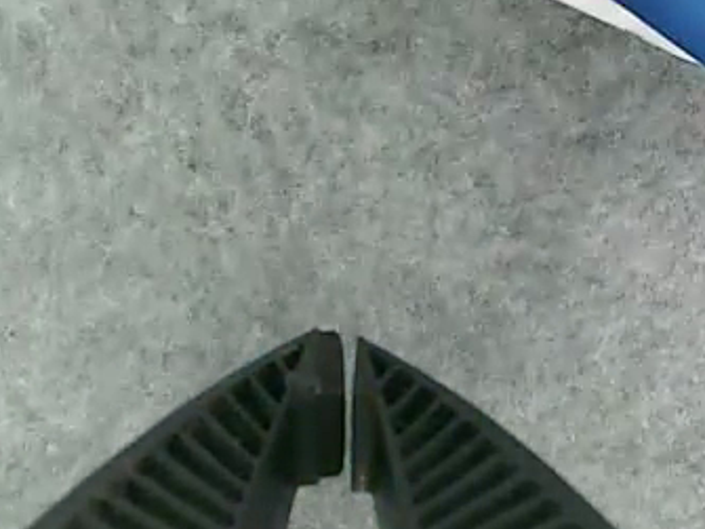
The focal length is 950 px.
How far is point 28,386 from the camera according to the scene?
0.863ft

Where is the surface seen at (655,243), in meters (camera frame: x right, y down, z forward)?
(0.083, -0.006, 0.256)

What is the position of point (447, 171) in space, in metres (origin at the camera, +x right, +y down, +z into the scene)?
(0.025, -0.025, 0.250)

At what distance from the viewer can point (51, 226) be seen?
0.25m

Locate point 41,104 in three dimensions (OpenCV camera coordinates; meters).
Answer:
(-0.079, -0.041, 0.245)

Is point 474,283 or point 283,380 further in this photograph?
point 474,283

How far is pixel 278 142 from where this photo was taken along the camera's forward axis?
0.812 ft

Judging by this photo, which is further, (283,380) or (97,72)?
(97,72)

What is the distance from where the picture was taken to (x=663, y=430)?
269mm

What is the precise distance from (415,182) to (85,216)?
0.09m

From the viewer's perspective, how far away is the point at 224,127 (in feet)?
0.81

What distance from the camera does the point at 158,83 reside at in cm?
24.3

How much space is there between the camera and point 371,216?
0.829 ft

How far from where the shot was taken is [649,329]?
26.2 centimetres

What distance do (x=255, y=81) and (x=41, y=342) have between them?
90 millimetres

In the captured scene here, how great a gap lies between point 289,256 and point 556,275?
73 mm

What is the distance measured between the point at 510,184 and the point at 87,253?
11.3 cm

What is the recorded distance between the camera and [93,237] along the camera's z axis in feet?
0.83

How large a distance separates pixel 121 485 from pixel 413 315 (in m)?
0.16
